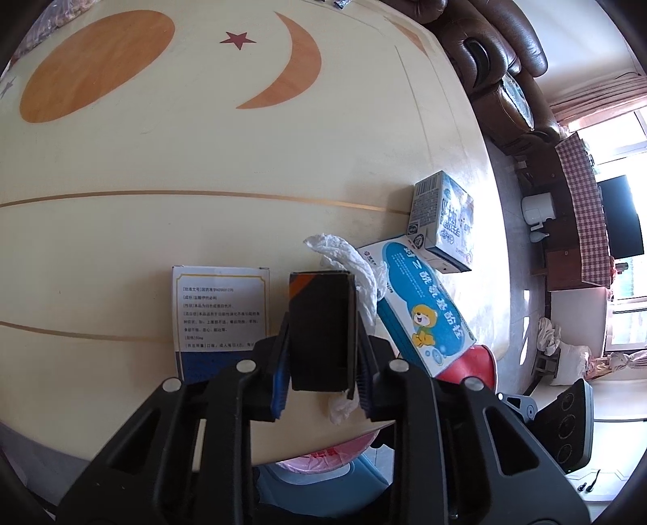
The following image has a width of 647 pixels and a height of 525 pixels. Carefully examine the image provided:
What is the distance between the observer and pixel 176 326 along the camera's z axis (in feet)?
0.40

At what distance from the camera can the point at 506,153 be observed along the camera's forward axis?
5.155 feet

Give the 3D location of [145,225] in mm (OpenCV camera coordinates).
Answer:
(-120, -23, 135)

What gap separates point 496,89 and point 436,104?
114.8 cm

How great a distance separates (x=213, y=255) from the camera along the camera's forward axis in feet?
0.51

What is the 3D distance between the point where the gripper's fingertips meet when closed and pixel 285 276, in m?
0.06

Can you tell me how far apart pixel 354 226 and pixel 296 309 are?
0.409 ft

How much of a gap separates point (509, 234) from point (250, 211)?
1807 millimetres

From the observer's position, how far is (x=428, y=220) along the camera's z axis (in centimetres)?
20.8

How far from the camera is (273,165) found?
181 millimetres

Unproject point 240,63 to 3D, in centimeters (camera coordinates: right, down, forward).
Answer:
(-8.0, -18.9, 17.4)

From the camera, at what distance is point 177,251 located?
14.4 cm

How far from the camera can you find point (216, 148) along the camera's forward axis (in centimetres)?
16.1

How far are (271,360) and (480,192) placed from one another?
389mm

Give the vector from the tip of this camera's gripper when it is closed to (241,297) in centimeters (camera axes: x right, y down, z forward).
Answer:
(-4.9, -1.2, 1.0)

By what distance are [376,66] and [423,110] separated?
9.1 cm

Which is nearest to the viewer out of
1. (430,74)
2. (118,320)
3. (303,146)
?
(118,320)

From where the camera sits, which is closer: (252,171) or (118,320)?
(118,320)

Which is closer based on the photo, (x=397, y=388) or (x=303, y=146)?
(x=397, y=388)

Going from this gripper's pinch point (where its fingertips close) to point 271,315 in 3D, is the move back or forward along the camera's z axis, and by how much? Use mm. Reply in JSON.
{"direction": "forward", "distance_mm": 39}

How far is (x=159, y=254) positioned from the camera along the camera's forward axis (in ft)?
0.46

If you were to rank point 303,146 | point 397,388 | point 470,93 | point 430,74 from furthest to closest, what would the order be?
point 470,93, point 430,74, point 303,146, point 397,388

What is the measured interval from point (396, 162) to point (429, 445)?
25.4 centimetres

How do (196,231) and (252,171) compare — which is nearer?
(196,231)

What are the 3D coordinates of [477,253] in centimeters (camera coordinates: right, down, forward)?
(21.6, -0.9, 30.1)

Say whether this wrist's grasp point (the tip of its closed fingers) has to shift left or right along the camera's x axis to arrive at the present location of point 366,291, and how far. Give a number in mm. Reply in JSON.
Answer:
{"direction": "right", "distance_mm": 25}

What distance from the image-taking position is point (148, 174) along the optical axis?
0.449ft
